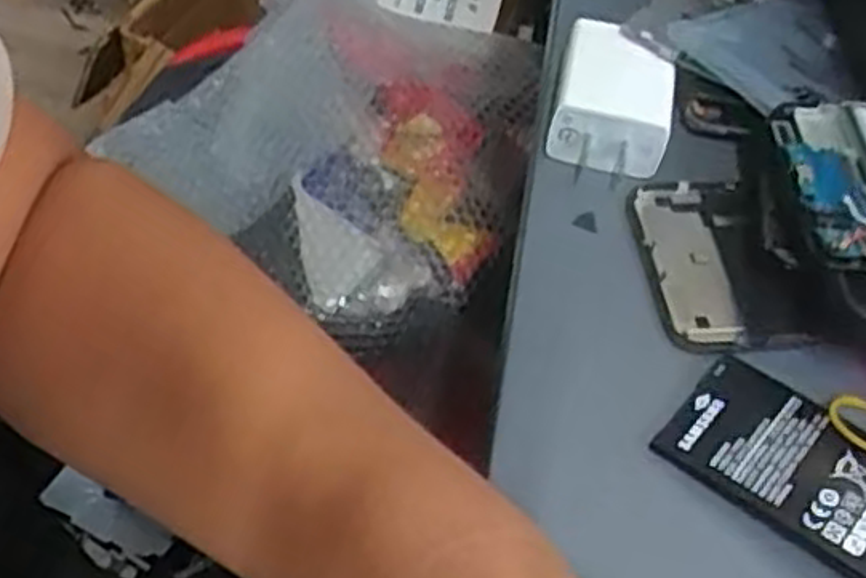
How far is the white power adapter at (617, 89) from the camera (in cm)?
35.9
